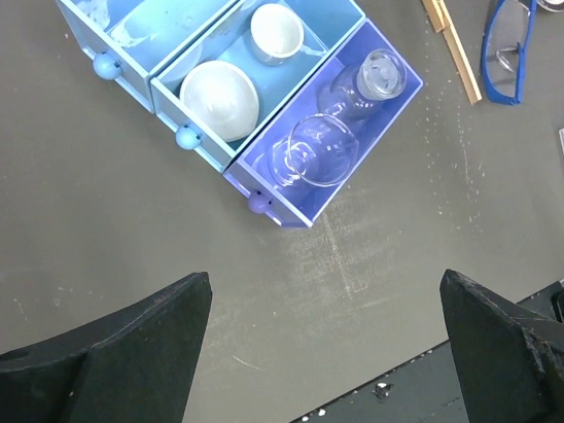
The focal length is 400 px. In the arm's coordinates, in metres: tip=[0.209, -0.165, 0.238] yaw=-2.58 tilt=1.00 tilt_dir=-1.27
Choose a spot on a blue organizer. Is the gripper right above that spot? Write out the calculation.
Blue organizer: pixel (330, 14)
Going straight down, the gripper lands at: (235, 271)
Gap right in the picture ≈ 0.073 m
Gap up in the picture ≈ 0.226 m
Picture right, in the arm's axes = (cos(yaw), sin(yaw)) = (cos(-2.58), sin(-2.58)) = (-0.846, -0.533)
Picture up, in the arm's axes = (-sin(yaw), cos(yaw)) = (0.533, -0.846)
Move = gap right × picture right + gap up × picture up = 0.073 × (-0.846, -0.533) + 0.226 × (0.533, -0.846) = (0.059, -0.230) m
New position = tip + move = (0.209, -0.165) + (0.059, -0.230) = (0.268, -0.395) m
Length of the move = √(0.059² + (-0.230)²) = 0.237 m
Lined up (within 0.02 m)? 0.237 ≥ 0.02, so no
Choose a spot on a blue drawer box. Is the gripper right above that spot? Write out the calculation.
Blue drawer box: pixel (132, 27)
Going straight down, the gripper lands at: (235, 271)
Gap right in the picture ≈ -0.090 m
Gap up in the picture ≈ 0.203 m
Picture right, in the arm's axes = (cos(yaw), sin(yaw)) = (cos(-2.58), sin(-2.58)) = (-0.846, -0.533)
Picture up, in the arm's axes = (-sin(yaw), cos(yaw)) = (0.533, -0.846)
Move = gap right × picture right + gap up × picture up = -0.090 × (-0.846, -0.533) + 0.203 × (0.533, -0.846) = (0.184, -0.124) m
New position = tip + move = (0.209, -0.165) + (0.184, -0.124) = (0.393, -0.289) m
Length of the move = √(0.184² + (-0.124)²) = 0.222 m
Lined up (within 0.02 m)? 0.222 ≥ 0.02, so no
